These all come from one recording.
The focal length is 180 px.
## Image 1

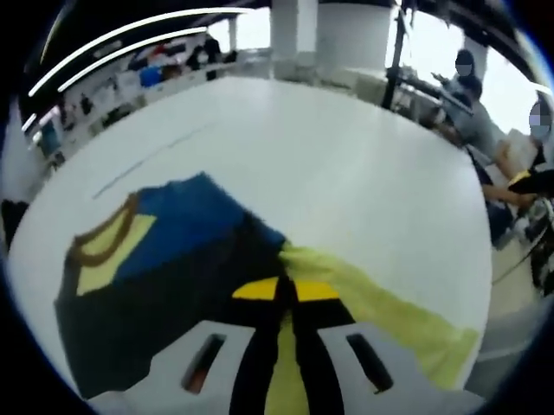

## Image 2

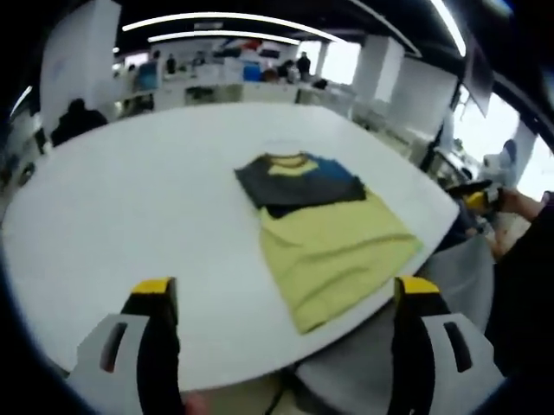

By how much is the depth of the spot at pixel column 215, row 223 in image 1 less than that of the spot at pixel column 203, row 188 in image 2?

0.218 metres

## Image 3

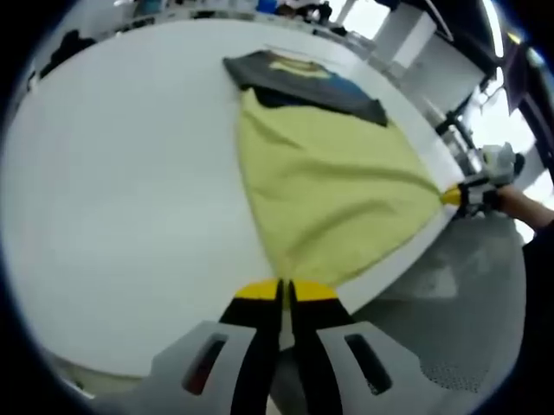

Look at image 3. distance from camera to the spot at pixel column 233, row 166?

0.153 metres

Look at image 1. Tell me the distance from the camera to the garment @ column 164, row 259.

0.137 metres

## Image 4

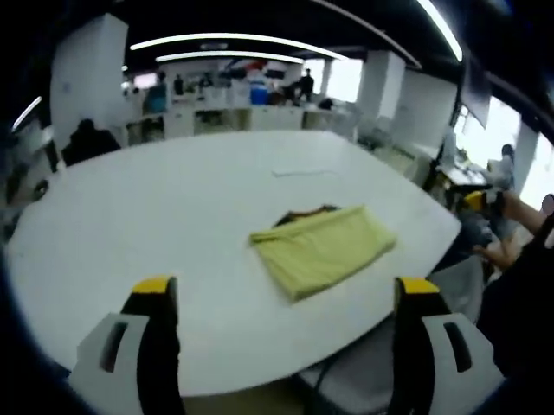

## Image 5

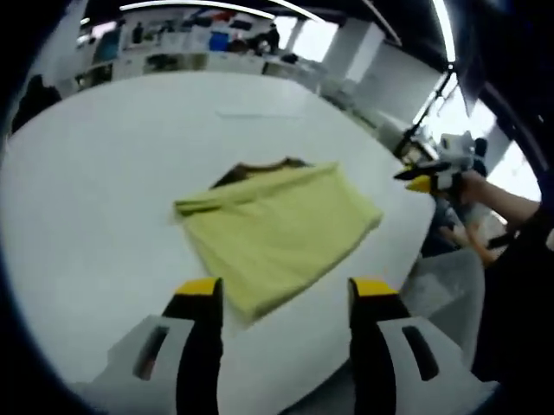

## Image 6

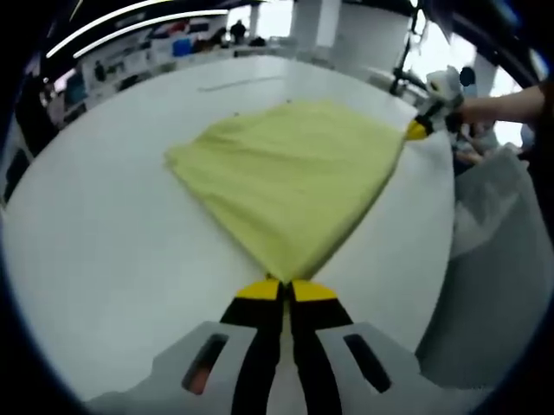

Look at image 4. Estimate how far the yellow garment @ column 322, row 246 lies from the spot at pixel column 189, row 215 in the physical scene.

0.355 metres

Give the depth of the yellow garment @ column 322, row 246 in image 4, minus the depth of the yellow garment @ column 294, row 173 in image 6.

0.235 metres

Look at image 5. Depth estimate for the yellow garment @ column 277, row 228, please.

0.267 metres

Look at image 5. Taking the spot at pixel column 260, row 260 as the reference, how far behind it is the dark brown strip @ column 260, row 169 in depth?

0.115 metres

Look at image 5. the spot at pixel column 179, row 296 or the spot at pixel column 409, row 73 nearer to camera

the spot at pixel column 179, row 296

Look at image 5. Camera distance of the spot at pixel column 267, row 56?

2.162 metres

